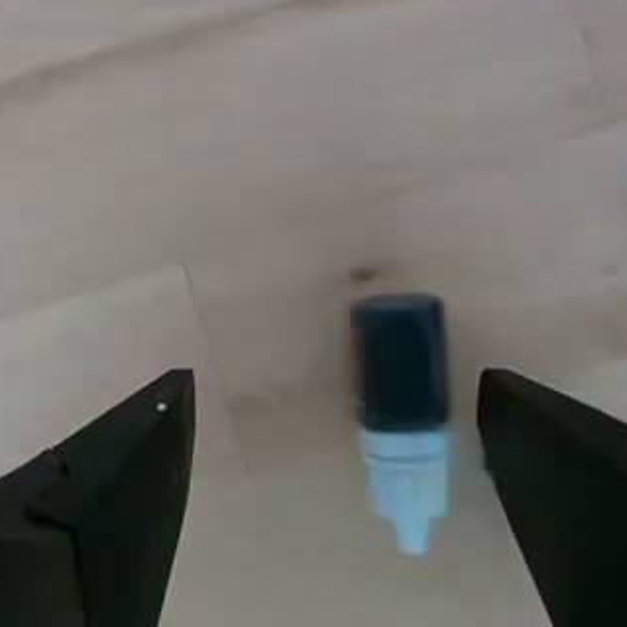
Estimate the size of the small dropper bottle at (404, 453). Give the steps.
Physical span ≈ 5.2 cm
Opposite edges: (395, 294), (411, 553)
Span in the image = sqrt((411 - 395)^2 + (553 - 294)^2) = 259 px
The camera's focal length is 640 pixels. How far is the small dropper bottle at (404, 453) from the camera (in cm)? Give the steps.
Depth = focal length * physical span / span in the image = 640 * 5.2 / 259 = 12.8 cm
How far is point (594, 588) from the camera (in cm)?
7.5
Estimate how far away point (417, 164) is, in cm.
13.4
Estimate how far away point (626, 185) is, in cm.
13.4
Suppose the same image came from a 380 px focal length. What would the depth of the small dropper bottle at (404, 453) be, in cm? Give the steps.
Depth = focal length * physical span / span in the image = 380 * 5.2 / 259 = 7.6 cm
